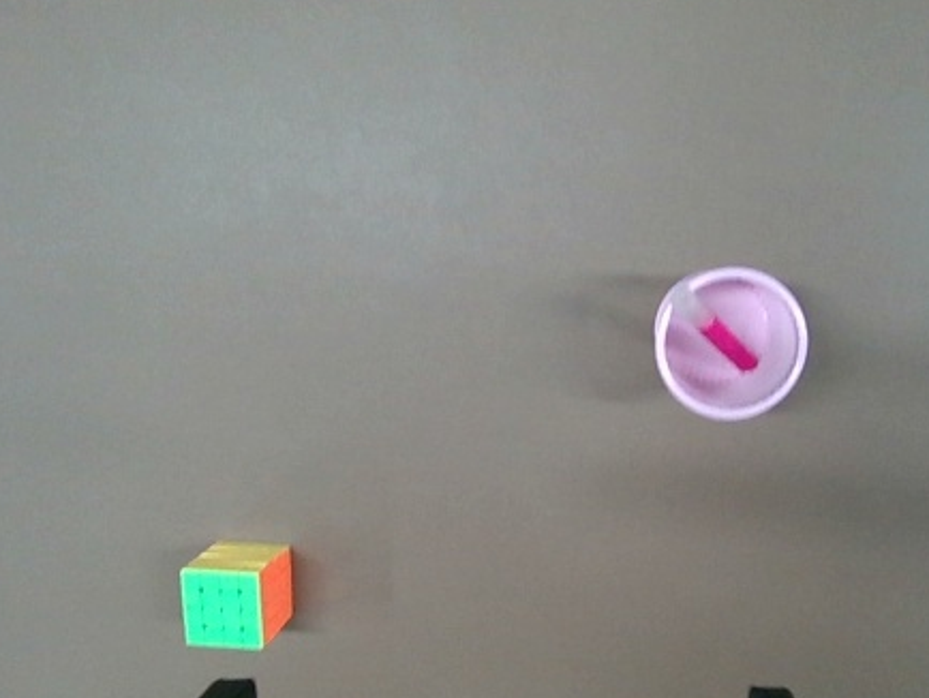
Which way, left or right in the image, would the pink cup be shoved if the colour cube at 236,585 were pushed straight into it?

right

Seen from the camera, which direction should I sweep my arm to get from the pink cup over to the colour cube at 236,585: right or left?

left

